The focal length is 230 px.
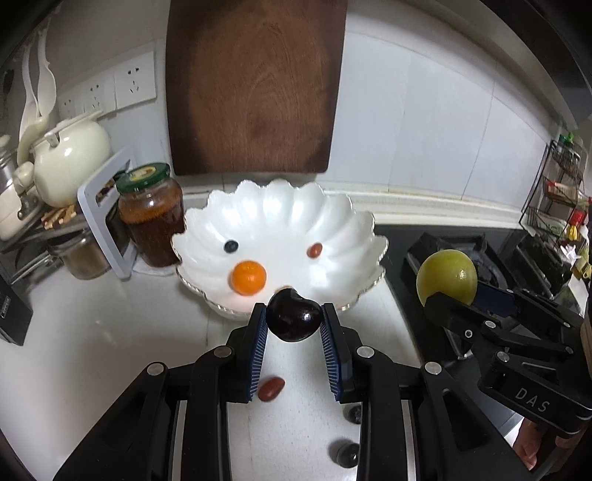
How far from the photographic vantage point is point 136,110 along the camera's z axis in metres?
0.269

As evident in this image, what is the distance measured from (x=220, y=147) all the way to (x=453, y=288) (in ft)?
1.167

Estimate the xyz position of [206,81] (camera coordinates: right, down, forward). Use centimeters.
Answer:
(-12.7, -24.9, 24.8)

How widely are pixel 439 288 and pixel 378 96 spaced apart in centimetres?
35.4

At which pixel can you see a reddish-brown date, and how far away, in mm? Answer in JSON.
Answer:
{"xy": [316, 251], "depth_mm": 337}

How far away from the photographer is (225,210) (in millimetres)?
359

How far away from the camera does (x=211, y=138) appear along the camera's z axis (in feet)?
1.025

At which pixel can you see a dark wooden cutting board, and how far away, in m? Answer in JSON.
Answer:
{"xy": [255, 85], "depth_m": 0.266}

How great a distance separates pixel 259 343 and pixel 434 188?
0.542 meters

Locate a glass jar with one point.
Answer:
(151, 214)

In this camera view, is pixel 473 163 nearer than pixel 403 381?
No

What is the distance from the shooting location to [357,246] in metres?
0.332

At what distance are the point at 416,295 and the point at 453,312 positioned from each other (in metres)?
0.217

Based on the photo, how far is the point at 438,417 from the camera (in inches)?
1.65

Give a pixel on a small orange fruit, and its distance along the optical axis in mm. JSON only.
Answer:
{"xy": [248, 278], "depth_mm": 268}

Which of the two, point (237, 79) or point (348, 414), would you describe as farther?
point (237, 79)

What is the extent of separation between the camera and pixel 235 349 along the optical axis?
8.4 centimetres

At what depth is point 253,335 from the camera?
9.1 cm

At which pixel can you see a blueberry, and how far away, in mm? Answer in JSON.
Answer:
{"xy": [231, 245], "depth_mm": 336}

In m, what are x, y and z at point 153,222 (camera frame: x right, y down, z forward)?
(-0.183, -0.037, 0.258)

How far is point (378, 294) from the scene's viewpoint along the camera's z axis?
30.6cm

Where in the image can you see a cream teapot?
[72,158]

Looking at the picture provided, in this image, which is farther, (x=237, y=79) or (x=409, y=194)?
(x=409, y=194)
